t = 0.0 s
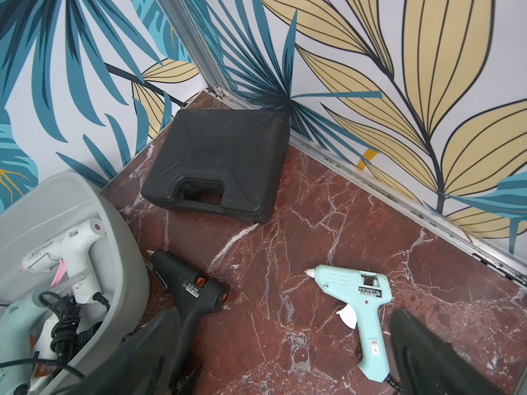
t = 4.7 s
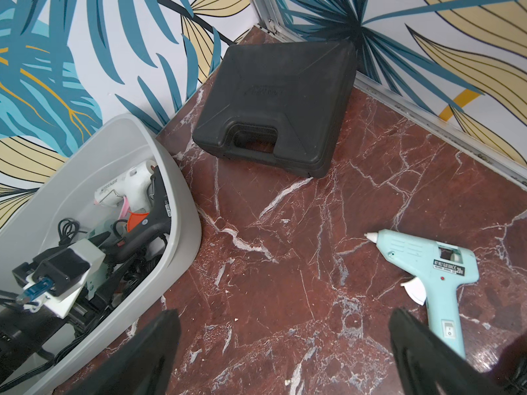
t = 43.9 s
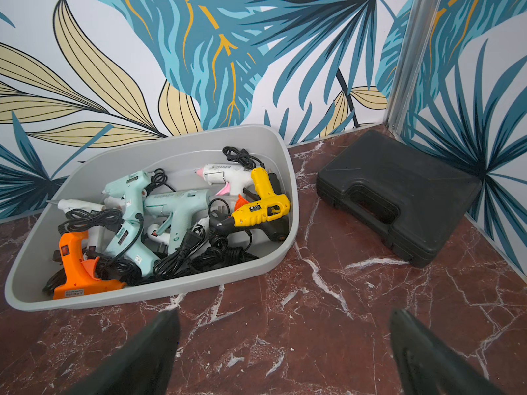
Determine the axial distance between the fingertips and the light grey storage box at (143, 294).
15.3 cm

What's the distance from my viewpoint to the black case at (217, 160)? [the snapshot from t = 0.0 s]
37.6 cm

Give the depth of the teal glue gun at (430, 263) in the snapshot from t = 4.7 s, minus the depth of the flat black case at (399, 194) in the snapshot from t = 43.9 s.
-14.1 cm

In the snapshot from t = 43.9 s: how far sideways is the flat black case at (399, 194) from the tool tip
right by 20.0 cm

